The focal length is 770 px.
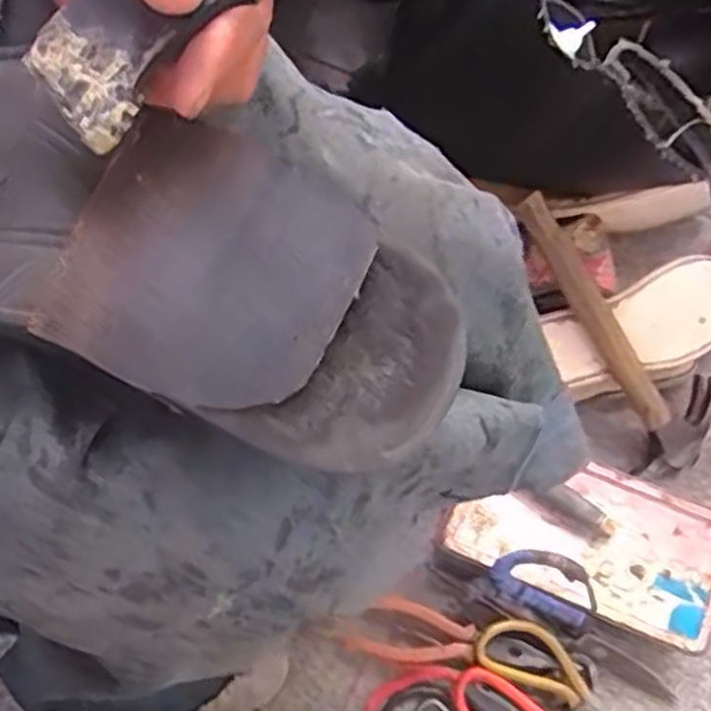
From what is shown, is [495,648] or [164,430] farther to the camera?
[495,648]

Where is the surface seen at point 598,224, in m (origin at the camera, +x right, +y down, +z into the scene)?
(0.208, -0.110, 0.695)

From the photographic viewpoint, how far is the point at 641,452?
70.8cm

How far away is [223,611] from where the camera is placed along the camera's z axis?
0.300 meters

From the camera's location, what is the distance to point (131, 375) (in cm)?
23.6

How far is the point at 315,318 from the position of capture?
0.238 m

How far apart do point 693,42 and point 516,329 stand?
1.695 feet

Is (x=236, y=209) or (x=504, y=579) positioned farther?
(x=504, y=579)

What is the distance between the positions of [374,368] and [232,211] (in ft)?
0.228

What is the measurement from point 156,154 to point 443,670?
49.5 centimetres

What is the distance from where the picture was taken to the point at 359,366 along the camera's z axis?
24.2 cm

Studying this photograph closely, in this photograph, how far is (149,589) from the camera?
280 millimetres

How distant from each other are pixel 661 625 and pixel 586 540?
0.086 meters

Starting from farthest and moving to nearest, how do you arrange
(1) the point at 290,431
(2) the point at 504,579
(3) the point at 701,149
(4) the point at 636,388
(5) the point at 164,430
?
1. (4) the point at 636,388
2. (2) the point at 504,579
3. (3) the point at 701,149
4. (5) the point at 164,430
5. (1) the point at 290,431

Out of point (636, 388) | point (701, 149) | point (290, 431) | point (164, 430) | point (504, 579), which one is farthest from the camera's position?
point (636, 388)

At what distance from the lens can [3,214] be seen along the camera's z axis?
0.848 feet

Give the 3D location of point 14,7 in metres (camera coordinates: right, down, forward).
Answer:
(-0.132, -0.133, 0.301)

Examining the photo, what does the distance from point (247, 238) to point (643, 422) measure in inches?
20.62

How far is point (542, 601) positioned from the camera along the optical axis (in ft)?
1.987

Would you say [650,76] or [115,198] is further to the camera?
[650,76]

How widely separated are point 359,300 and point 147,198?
0.077 m

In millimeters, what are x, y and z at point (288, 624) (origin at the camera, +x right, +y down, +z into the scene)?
(-29, 115, 316)

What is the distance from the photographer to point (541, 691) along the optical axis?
0.606 m
